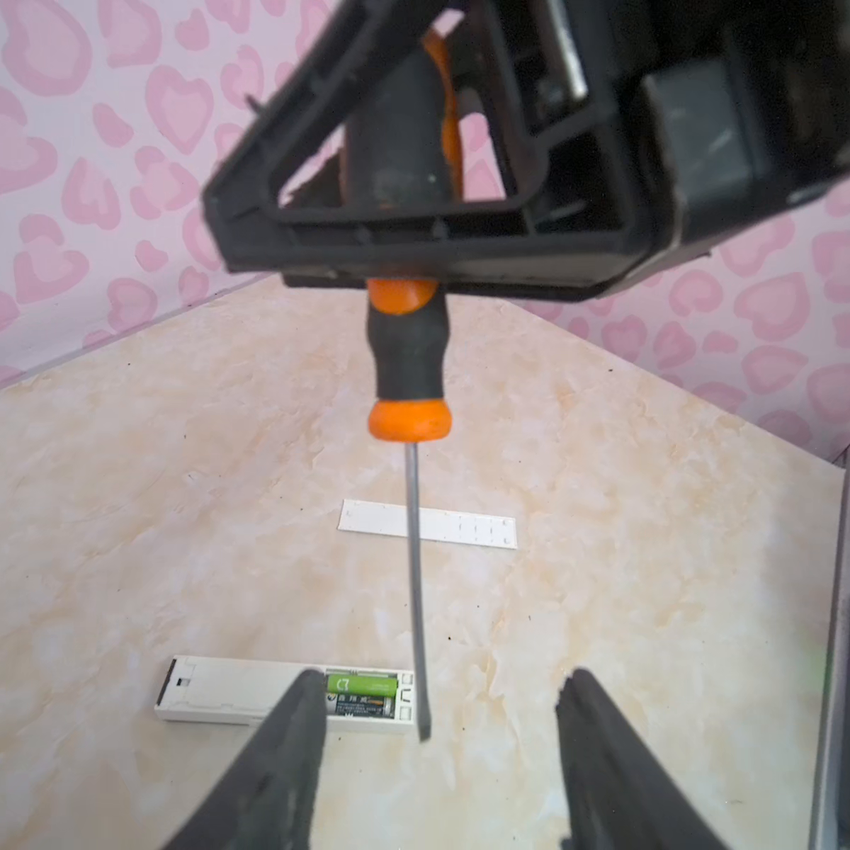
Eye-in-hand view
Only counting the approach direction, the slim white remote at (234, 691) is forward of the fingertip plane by 13cm.
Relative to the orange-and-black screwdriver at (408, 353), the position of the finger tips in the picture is lower.
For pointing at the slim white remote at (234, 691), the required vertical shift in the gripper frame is down.
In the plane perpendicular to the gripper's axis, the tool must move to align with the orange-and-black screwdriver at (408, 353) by 1cm to the left and 5cm up.
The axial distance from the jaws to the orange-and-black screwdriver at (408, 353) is 4cm.
